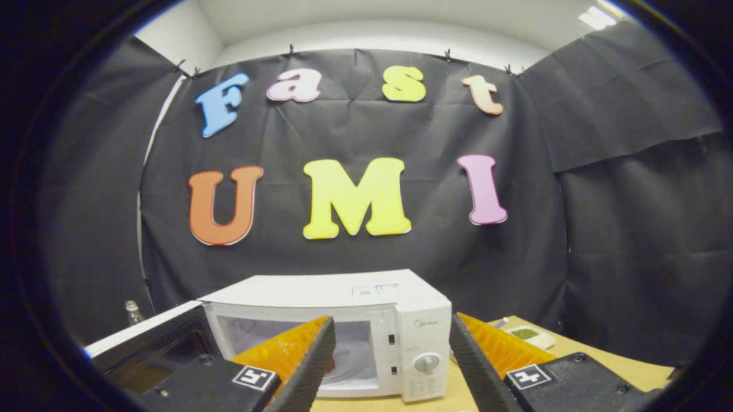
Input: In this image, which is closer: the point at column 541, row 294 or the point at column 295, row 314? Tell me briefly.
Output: I'd say the point at column 295, row 314.
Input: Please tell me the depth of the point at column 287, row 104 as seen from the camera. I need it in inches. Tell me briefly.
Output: Looks like 32.7 inches.
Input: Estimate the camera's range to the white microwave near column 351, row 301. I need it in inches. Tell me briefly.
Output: 13.5 inches.
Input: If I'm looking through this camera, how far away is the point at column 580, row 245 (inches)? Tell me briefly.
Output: The depth is 26.9 inches.
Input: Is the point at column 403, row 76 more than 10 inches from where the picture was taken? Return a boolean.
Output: True
